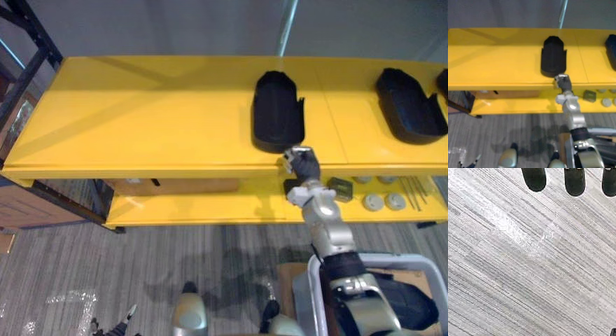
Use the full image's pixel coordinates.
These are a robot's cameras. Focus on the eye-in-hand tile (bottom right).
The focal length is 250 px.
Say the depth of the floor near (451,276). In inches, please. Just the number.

26.3

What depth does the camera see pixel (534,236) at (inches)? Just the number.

31.6

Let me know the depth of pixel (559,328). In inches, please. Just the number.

27.9

